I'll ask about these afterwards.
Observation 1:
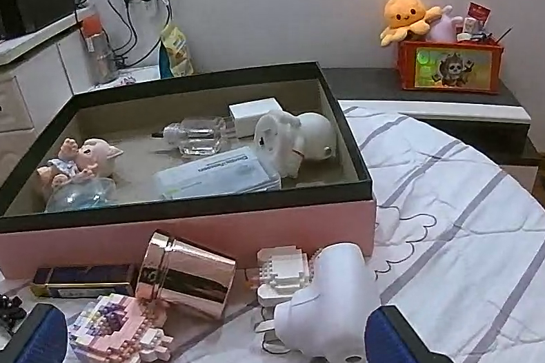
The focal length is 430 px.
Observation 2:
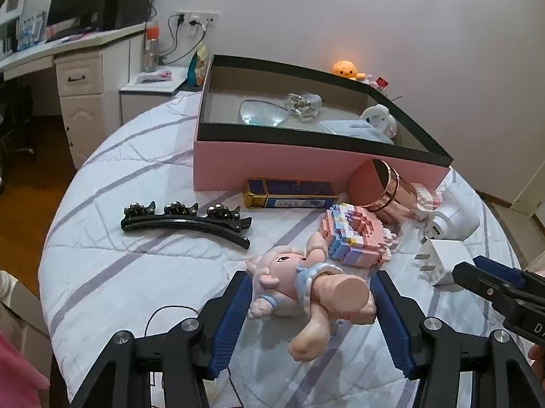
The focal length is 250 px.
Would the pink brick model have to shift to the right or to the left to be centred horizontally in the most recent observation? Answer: Left.
